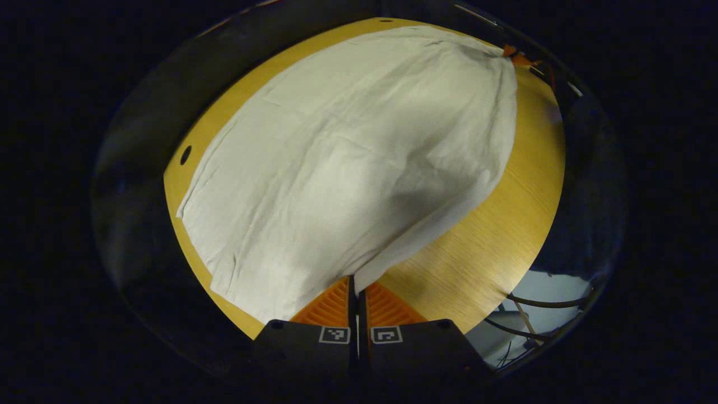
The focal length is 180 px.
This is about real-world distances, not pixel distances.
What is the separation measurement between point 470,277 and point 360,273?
0.371ft

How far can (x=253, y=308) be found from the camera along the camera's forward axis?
172mm

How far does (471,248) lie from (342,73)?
0.28m

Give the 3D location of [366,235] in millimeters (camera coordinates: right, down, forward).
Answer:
(7, 35, 162)

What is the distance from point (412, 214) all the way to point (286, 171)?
136mm

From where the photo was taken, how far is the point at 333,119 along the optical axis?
0.18 meters

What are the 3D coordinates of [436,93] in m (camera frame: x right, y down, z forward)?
(0.092, -0.147, 0.163)

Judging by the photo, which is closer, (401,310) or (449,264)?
(401,310)

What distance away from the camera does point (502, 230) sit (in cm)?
14.2

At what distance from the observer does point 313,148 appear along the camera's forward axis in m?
0.17

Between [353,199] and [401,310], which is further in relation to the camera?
[353,199]

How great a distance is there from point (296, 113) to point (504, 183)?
0.837ft

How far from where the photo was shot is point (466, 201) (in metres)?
0.15

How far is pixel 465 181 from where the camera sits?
0.15 meters

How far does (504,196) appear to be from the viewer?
0.15 metres

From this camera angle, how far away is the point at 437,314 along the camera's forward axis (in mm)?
140

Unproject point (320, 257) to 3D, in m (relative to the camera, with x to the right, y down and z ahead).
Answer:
(-0.038, 0.062, 0.167)

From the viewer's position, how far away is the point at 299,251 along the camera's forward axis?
172 millimetres

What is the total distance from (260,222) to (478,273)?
0.24 m

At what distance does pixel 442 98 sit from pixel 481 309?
276 millimetres

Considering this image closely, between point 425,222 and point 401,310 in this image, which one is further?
point 425,222
